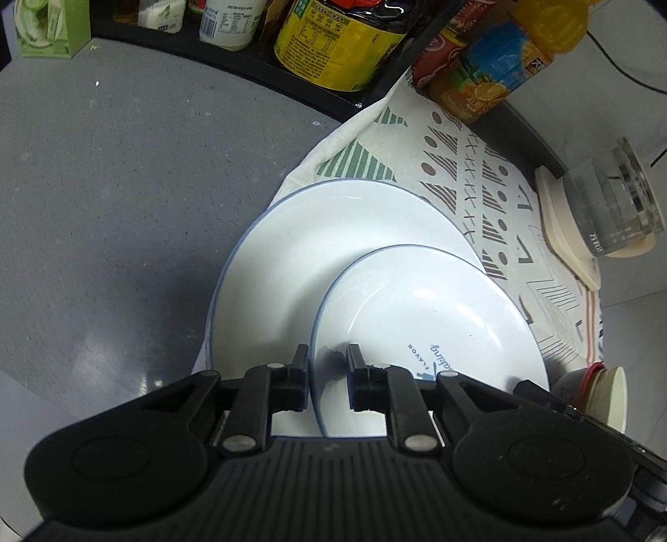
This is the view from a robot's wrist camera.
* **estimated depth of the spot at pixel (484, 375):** 184 mm.
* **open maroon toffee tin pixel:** No open maroon toffee tin in view.
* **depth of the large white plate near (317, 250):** 171 mm.
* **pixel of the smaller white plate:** (417, 309)
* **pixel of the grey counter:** (125, 200)
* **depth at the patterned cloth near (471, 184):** 309 mm.
